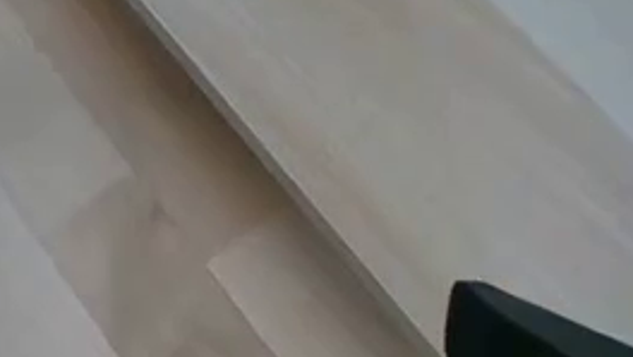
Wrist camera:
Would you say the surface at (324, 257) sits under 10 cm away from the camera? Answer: No
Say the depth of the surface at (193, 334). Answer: Looks like 29 cm.
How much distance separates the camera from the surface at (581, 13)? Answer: 33 cm or so.
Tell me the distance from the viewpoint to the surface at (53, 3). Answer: Roughly 33 cm from the viewpoint.
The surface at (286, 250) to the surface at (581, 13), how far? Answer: Best guess: 15 cm.
